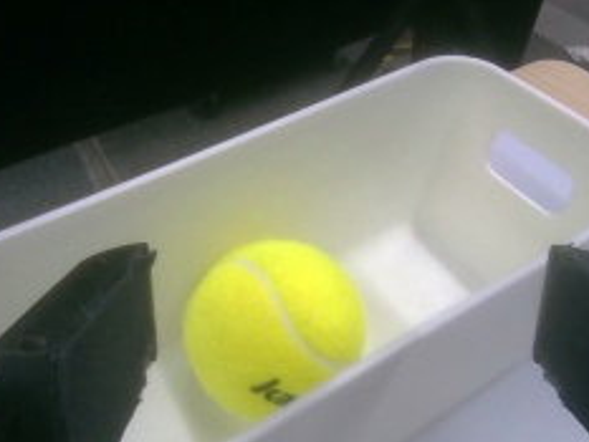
What's the z-distance of the white bin at <572, 152> from the camera? 19.8 cm
Between the white bin at <572, 152> and the tennis ball at <274, 324>, how far is it? 12.3 cm
Say the depth of the spot at pixel <208, 337>. 18.7 cm
Report the depth value at the tennis ball at <274, 324>. 17.9 cm
Depth to the spot at pixel <269, 46>, please. 126.7 cm
Work out how much farther the spot at pixel <79, 71> lies from the camera than the spot at pixel <514, 405> does. 87.0 cm
